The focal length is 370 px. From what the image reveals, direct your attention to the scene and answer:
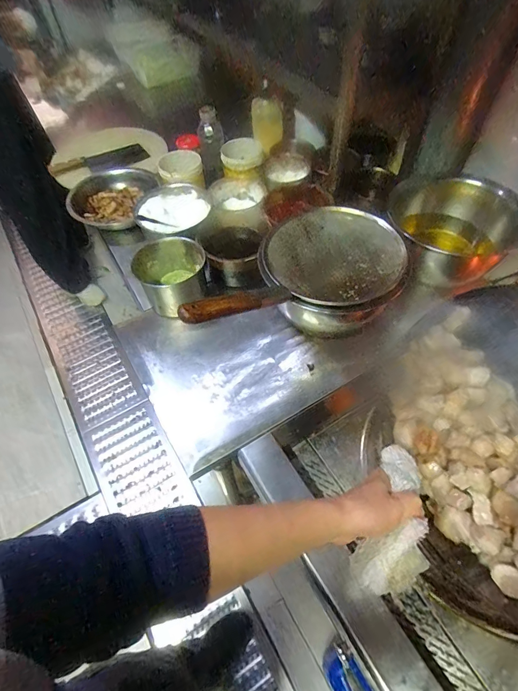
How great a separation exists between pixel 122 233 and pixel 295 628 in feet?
4.14

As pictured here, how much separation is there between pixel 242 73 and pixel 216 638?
159.4 cm

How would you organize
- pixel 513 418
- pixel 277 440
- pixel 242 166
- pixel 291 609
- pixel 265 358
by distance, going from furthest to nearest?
1. pixel 291 609
2. pixel 242 166
3. pixel 265 358
4. pixel 277 440
5. pixel 513 418

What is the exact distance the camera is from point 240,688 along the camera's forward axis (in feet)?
3.46

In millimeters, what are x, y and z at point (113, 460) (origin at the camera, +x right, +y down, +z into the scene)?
(-566, 446, 1453)

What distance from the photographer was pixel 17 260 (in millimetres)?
2087

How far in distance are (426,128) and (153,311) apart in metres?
0.75

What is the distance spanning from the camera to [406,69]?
2.537ft

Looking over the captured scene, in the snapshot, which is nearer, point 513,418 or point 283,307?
point 513,418

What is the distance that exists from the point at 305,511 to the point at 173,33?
169.4 cm

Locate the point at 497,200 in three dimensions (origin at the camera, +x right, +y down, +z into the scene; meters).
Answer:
(0.485, -0.294, 0.758)

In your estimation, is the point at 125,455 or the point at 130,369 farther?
the point at 130,369

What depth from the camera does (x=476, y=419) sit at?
519 millimetres

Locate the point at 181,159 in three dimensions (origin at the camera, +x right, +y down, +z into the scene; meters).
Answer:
(-0.204, -0.488, 0.983)

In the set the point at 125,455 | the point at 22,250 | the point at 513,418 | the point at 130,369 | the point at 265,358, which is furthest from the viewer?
the point at 22,250

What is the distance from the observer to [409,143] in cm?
91.6

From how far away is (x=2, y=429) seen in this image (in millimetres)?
1610

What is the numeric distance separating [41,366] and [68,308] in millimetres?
331

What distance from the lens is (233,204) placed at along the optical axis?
105.9 cm

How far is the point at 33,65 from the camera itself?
1389 millimetres

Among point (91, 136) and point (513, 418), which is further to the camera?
point (91, 136)

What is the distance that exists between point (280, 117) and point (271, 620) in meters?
1.51

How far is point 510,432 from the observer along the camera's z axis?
49.9 centimetres
